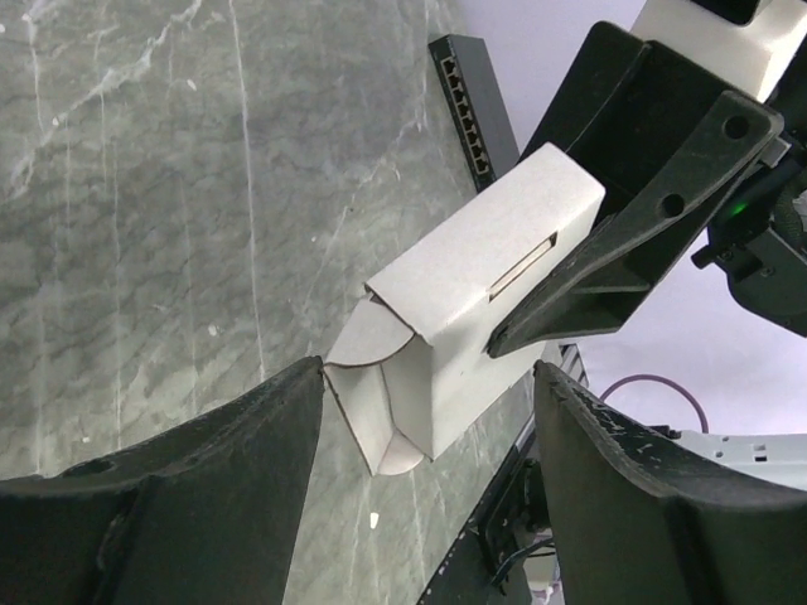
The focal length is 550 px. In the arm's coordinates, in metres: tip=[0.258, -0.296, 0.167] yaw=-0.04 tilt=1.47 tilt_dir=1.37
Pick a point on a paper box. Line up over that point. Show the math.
Paper box: pixel (416, 377)
Spot straight below the gripper: (348, 386)
Gap right in the picture ≈ 0.018 m
Gap up in the picture ≈ 0.006 m
Picture right, in the arm's axes = (cos(yaw), sin(yaw)) = (cos(-0.04), sin(-0.04)) = (0.999, -0.040)
Picture up, in the arm's axes = (-sin(yaw), cos(yaw)) = (0.040, 0.999)
Move = gap right · picture right + gap up · picture up = 0.018 · (0.999, -0.040) + 0.006 · (0.040, 0.999) = (0.018, 0.005) m
New position = tip + move = (0.258, -0.296) + (0.018, 0.005) = (0.276, -0.291) m
Length of the move = √(0.018² + 0.005²) = 0.019 m
Already lined up (within 0.02 m)? 0.019 < 0.02, so yes
